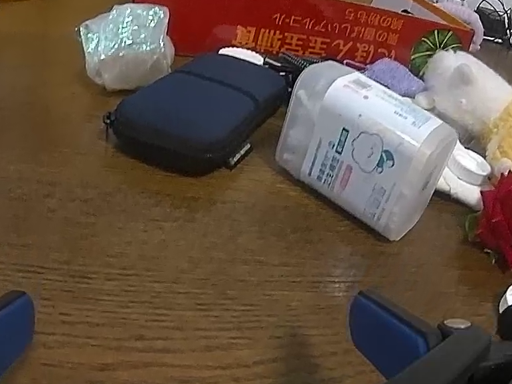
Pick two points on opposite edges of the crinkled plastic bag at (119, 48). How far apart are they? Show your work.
True size ≈ 5.8 cm
Edge pixels: (83, 53), (170, 41)
Size in pixels = √((170 − 83)² + (53 − 41)²) = 88 px
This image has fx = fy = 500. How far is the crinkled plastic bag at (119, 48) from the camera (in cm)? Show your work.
Distance = focal length × true size ÷ size in pixels = 500 × 5.8 ÷ 88 = 33.0 cm
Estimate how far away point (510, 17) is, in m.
0.788
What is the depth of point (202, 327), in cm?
18.6
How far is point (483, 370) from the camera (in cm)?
8.0
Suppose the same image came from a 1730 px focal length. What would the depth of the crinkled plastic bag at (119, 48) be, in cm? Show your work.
Distance = focal length × true size ÷ size in pixels = 1730 × 5.8 ÷ 88 = 114.0 cm
